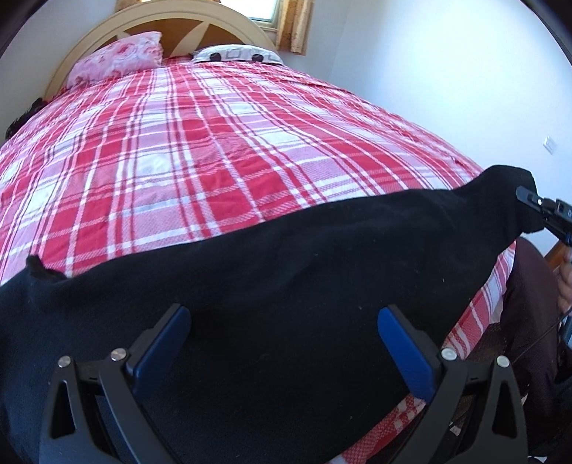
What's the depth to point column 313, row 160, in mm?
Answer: About 235 mm.
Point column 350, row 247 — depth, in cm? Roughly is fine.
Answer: About 15 cm.
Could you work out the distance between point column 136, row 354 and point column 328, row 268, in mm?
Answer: About 118 mm.
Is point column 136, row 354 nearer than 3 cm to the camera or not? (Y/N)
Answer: N.
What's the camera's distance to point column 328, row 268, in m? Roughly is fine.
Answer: About 0.14 m.
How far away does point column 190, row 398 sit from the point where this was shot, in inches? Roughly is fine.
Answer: About 3 in.
